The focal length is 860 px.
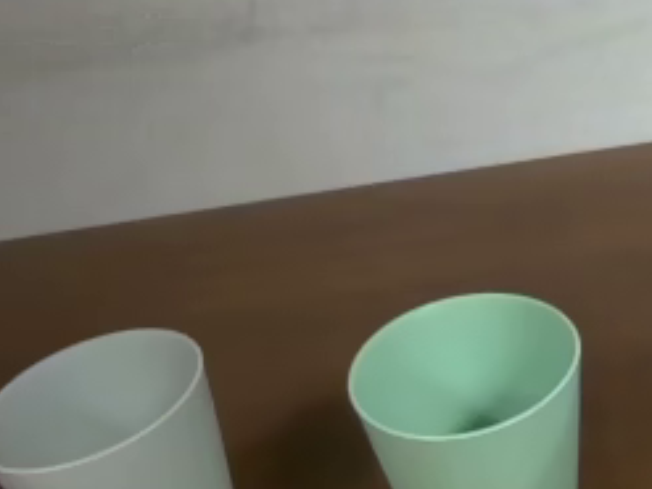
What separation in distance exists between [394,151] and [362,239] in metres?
0.094

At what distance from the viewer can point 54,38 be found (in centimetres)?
63.7

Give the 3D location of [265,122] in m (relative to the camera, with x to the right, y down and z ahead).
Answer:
(-0.040, -0.086, 0.640)

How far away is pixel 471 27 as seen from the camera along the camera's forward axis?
585mm

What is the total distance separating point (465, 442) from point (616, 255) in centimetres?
26.6

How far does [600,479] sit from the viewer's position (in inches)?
12.81

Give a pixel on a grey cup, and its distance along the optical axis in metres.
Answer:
[117, 463], 0.286 metres

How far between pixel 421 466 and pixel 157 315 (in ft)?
1.035

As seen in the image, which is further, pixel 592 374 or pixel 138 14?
pixel 138 14

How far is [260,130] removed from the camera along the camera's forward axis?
2.112 feet

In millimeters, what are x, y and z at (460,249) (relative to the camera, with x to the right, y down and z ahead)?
(84, 3, 523)

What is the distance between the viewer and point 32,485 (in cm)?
28.8

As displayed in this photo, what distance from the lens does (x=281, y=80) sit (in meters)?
0.624

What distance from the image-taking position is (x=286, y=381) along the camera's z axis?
44.6 cm

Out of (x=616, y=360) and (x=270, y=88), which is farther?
(x=270, y=88)

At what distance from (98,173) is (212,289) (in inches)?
6.71

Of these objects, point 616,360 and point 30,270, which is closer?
point 616,360

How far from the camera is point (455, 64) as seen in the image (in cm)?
59.8

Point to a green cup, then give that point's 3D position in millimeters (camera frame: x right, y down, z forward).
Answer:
[473, 437], at (43, 56, 244)
